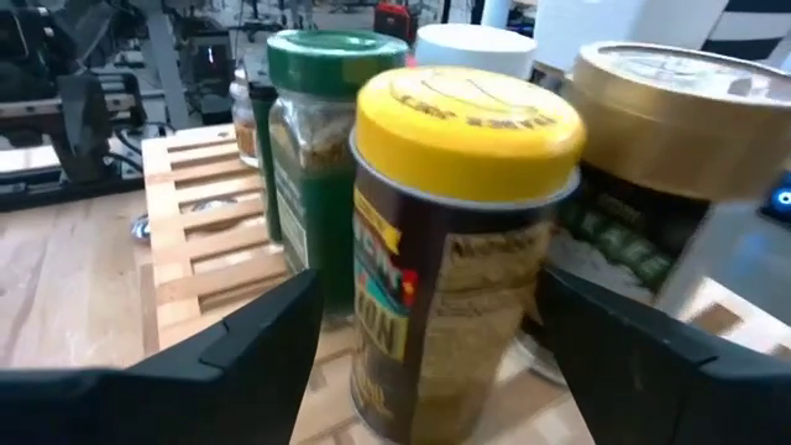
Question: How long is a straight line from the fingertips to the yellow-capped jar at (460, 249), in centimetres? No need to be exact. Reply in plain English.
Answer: Measured at the fingertips, my distance to the yellow-capped jar at (460, 249) is 3 centimetres.

